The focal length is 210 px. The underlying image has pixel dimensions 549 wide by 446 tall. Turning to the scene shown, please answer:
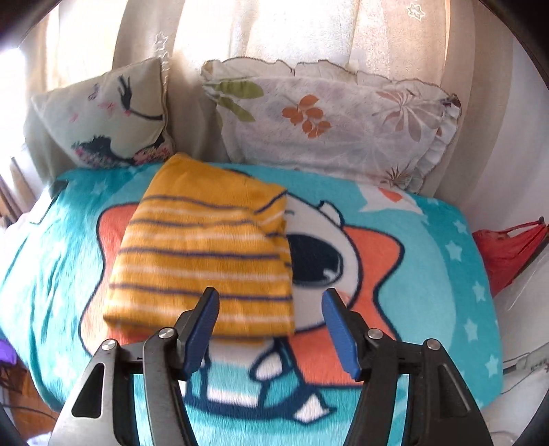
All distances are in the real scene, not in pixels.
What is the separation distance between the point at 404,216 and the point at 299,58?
352 millimetres

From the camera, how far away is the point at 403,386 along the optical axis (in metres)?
0.171

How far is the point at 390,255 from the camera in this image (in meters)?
0.295

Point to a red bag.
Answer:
[508, 250]

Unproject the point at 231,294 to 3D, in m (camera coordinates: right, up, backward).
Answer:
(-0.038, -0.057, -0.198)

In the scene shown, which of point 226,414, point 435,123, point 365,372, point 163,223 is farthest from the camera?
point 435,123

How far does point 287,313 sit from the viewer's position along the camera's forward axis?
0.195 meters

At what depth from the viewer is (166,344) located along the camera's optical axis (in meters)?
0.065

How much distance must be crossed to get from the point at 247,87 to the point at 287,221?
0.758 ft

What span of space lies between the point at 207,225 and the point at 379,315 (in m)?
0.242

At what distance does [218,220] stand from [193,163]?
166mm

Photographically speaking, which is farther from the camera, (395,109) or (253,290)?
(395,109)

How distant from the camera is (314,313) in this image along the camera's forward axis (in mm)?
239

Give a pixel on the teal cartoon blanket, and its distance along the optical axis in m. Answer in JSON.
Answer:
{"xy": [429, 274], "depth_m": 0.272}

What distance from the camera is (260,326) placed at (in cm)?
19.0

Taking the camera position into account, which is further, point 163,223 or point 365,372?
point 163,223

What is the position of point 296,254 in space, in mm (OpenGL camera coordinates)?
(36, -25, -291)

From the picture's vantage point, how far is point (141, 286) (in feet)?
0.613

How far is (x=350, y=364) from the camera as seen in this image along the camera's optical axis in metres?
0.064
